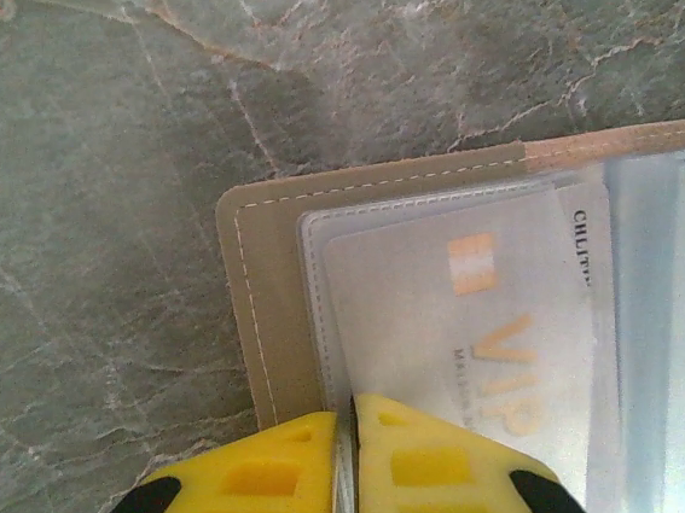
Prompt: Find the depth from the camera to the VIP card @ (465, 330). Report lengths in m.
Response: Approx. 0.095 m.

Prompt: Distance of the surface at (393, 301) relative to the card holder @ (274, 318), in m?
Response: Approx. 0.023 m.

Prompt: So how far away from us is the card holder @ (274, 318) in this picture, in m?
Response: Approx. 0.093 m.

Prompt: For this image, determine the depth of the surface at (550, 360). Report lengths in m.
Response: Approx. 0.099 m.

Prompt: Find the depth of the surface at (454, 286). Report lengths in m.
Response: Approx. 0.093 m.

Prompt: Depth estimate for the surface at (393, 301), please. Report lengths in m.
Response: Approx. 0.091 m.

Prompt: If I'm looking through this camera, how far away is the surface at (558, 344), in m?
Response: Approx. 0.099 m.

